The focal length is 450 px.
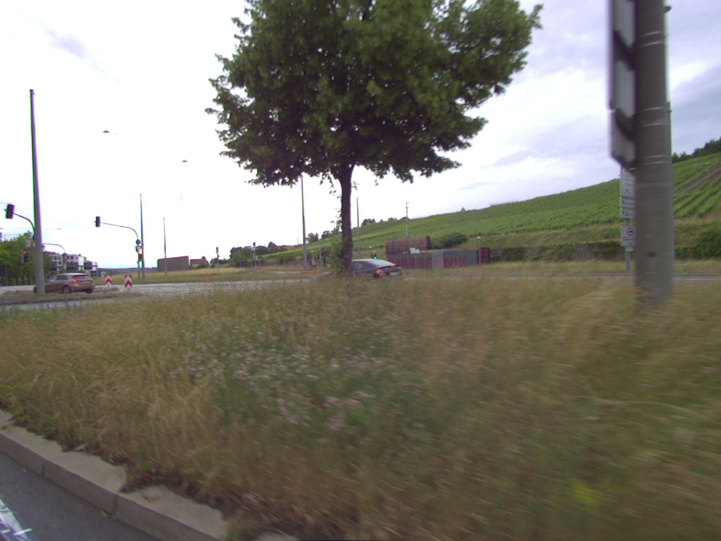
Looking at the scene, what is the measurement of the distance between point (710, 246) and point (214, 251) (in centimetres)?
6090

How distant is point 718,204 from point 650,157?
85943 millimetres

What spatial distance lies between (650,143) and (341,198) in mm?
6136

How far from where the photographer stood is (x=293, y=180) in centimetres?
1027

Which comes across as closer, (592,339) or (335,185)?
(592,339)

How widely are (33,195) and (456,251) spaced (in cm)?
5138

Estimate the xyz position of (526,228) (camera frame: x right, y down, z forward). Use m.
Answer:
(28.04, -6.90, 77.31)

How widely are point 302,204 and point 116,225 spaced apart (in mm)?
20968

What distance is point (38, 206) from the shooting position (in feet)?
84.6

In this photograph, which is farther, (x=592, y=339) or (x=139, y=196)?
(x=139, y=196)

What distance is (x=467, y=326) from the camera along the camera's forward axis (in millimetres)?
5006

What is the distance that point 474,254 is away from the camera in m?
62.9

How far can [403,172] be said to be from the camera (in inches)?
381

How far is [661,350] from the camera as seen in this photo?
3.78 m

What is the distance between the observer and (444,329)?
5392 millimetres

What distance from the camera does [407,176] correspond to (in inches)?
388

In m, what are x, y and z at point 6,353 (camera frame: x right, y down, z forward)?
(-5.30, 1.20, 6.53)

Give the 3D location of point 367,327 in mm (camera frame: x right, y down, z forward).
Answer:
(87, 732, 5941)

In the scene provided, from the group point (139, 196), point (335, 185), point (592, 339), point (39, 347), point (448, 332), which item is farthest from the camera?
point (139, 196)

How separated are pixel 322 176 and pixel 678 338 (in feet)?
24.5

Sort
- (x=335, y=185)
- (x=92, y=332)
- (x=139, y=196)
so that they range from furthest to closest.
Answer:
(x=139, y=196) > (x=335, y=185) > (x=92, y=332)

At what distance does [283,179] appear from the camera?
1001 cm
